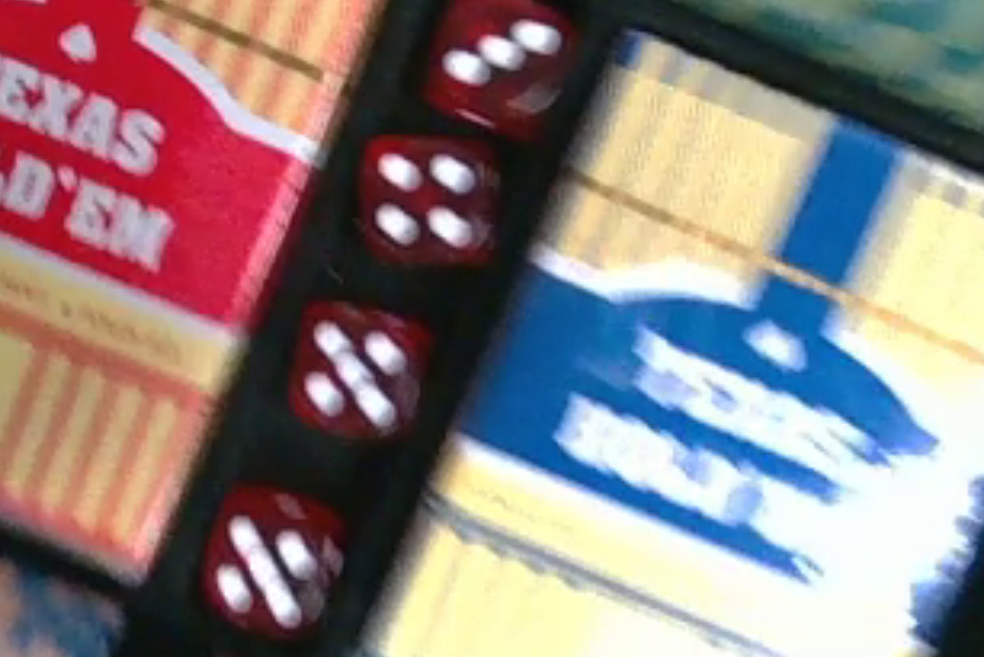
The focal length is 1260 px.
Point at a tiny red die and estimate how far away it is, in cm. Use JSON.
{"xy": [357, 373], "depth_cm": 16.8}
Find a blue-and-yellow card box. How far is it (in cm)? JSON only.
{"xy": [770, 376], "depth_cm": 15.9}
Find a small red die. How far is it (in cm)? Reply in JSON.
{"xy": [501, 46], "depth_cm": 16.3}
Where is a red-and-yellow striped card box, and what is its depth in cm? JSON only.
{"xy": [100, 30], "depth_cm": 16.1}
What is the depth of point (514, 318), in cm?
16.1
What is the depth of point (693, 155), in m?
0.16
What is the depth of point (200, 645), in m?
0.17
